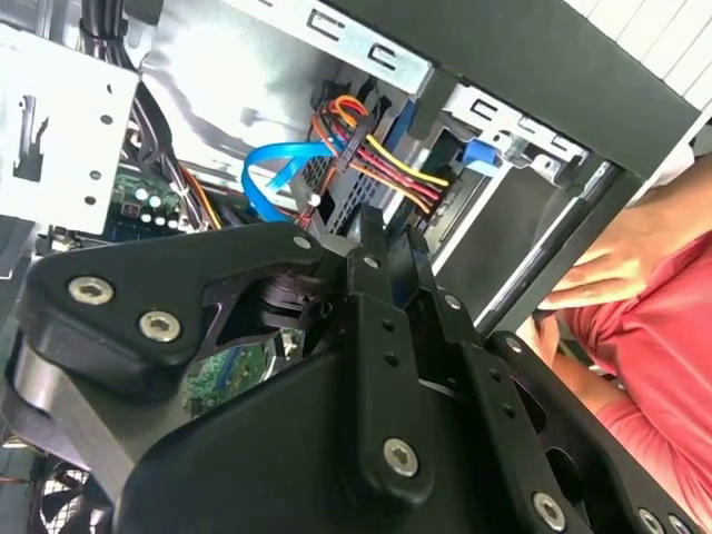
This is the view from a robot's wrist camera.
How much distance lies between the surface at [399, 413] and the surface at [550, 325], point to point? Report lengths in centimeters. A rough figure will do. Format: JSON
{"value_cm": 51}
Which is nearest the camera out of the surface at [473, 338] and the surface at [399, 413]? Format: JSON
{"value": "surface at [399, 413]"}
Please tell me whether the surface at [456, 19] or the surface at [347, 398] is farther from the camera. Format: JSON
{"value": "surface at [456, 19]"}
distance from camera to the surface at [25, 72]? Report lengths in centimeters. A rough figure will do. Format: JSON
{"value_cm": 12}
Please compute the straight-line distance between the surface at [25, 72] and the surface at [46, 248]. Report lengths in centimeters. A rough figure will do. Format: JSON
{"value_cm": 23}
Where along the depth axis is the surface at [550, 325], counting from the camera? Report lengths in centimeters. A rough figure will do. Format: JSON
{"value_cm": 52}
